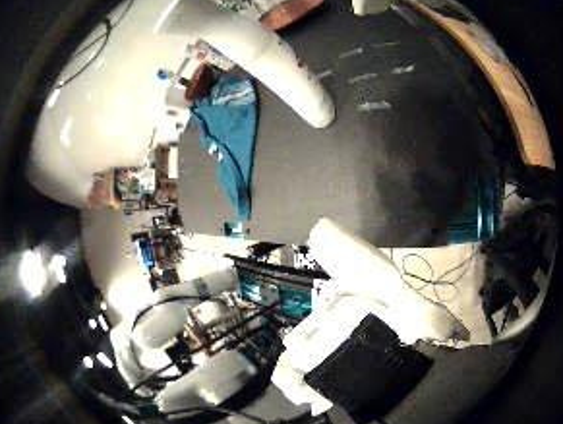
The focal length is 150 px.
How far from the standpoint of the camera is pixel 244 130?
12.81 inches

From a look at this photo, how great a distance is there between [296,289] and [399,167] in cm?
36.6

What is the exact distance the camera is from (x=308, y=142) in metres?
0.239

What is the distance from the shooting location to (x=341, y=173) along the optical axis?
21.0 centimetres

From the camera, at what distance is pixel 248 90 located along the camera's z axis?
0.299 meters

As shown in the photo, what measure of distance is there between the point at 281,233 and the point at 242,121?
288 millimetres

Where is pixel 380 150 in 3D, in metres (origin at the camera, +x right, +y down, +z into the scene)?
(0.139, -0.088, 0.169)

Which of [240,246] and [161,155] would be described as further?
[240,246]

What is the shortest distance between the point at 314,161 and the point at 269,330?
66.6 cm

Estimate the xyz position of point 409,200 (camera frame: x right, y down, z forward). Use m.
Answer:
(0.170, -0.015, 0.152)

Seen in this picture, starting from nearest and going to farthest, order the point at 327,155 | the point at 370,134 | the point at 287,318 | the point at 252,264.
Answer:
the point at 370,134 → the point at 327,155 → the point at 287,318 → the point at 252,264

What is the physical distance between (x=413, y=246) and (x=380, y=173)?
0.374 ft

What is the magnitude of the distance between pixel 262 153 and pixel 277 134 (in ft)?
0.184

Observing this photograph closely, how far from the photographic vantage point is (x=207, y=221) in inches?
19.95

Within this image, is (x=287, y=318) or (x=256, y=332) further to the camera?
(x=256, y=332)

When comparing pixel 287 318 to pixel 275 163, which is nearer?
pixel 275 163

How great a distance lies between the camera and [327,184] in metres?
0.225

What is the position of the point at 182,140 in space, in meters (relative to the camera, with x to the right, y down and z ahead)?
(-0.571, -0.405, 0.687)

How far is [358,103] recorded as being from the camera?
6.89 inches

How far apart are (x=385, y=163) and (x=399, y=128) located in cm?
5.7

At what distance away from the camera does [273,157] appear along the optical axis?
0.291 m

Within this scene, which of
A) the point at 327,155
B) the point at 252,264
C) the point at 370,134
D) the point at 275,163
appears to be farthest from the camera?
the point at 252,264

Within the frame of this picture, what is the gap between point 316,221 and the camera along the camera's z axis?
24.4cm
